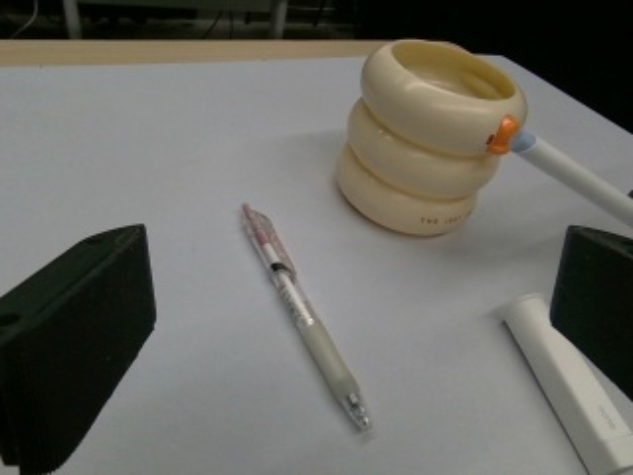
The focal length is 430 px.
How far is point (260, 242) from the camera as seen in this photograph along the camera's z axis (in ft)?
0.82

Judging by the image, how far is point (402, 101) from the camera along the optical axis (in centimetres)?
23.4

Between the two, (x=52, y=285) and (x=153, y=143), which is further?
(x=153, y=143)

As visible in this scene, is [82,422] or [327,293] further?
[327,293]

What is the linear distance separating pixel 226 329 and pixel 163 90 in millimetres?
240

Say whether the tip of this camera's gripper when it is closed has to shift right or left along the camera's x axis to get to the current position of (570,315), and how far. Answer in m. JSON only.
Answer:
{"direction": "right", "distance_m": 0.042}

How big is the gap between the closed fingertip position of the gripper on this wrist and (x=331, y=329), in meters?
0.12

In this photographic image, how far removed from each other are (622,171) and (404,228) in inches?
12.27

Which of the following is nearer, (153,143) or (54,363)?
(54,363)

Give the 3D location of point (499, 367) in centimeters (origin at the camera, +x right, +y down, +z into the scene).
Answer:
(9.9, 7.0, 23.0)

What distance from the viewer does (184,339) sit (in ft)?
0.67

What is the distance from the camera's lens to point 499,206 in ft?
1.12

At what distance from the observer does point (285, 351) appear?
0.21m

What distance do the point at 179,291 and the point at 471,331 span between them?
16.3 centimetres

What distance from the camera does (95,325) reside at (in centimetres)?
7.1

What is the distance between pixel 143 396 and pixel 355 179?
0.18 meters

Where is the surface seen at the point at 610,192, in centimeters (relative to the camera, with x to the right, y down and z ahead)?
(15.5, -2.4, 22.2)

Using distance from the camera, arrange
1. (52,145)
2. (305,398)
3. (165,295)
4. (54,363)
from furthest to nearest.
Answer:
1. (52,145)
2. (165,295)
3. (305,398)
4. (54,363)

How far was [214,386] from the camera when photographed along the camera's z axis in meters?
0.19

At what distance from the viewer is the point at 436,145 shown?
238 mm

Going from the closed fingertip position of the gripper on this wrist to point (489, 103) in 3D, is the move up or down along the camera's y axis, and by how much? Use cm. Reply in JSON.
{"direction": "up", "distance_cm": 7.5}

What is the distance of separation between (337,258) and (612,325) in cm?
18.9

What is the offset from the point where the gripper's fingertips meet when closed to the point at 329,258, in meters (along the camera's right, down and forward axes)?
(-0.004, 0.011, 0.151)

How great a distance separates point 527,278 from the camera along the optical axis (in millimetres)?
288

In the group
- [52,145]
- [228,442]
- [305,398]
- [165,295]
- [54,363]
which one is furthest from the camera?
[52,145]

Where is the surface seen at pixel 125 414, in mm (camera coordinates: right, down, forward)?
(-77, 72, 174)

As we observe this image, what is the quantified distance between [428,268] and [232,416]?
5.96 inches
